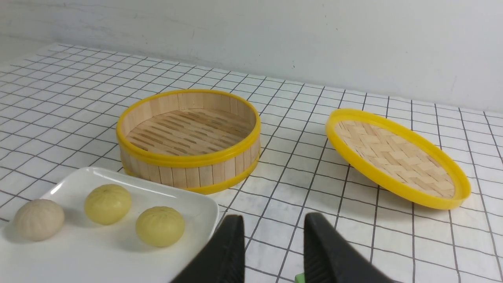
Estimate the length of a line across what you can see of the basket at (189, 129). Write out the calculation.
Real size ≈ 20.4 cm
Edges: (118, 141), (259, 141)
Apparent size = 259 - 118 = 141 px
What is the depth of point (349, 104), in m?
0.761
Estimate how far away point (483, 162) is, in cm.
59.1
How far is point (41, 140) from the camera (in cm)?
62.2
